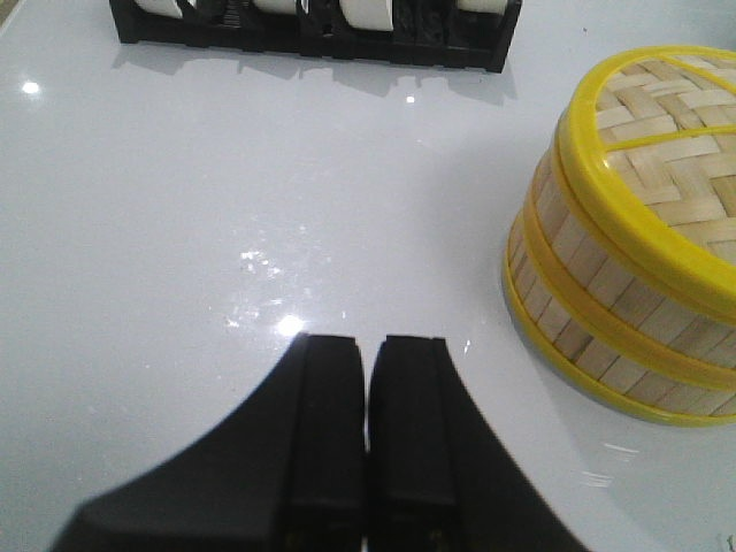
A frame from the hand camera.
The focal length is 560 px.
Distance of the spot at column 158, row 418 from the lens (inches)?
I'd estimate 13.8 inches.

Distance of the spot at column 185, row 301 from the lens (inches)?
I'd estimate 15.9 inches.

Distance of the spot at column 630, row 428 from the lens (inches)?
I'd estimate 14.7 inches.

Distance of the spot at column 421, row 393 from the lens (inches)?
I'd estimate 3.8 inches.

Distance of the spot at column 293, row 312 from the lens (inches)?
I'd estimate 16.0 inches.

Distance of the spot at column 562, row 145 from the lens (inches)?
I'd estimate 13.4 inches.

